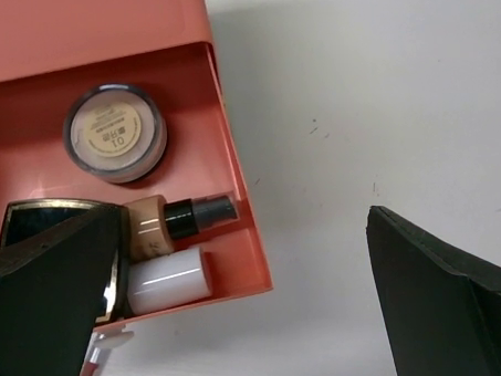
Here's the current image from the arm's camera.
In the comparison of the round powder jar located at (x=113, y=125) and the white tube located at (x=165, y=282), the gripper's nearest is the white tube.
